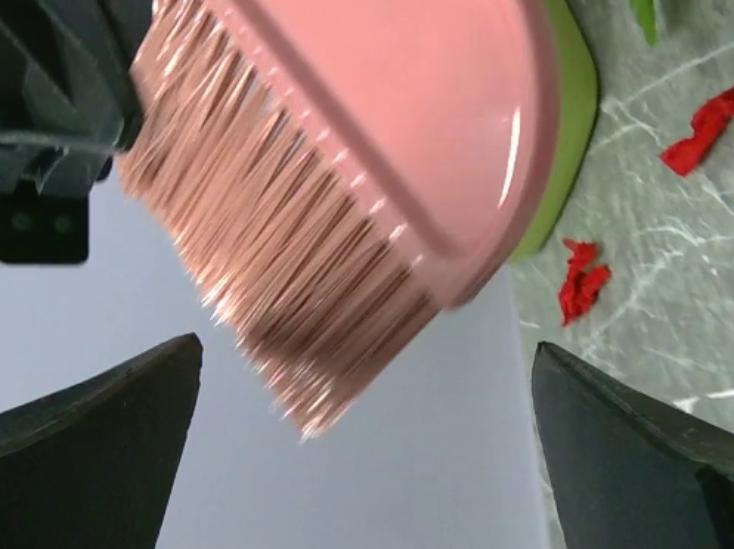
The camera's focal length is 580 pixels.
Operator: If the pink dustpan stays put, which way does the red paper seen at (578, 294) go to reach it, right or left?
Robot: left
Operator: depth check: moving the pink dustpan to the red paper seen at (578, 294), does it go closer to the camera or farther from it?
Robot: farther
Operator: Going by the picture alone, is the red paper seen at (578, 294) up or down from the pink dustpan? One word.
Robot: down
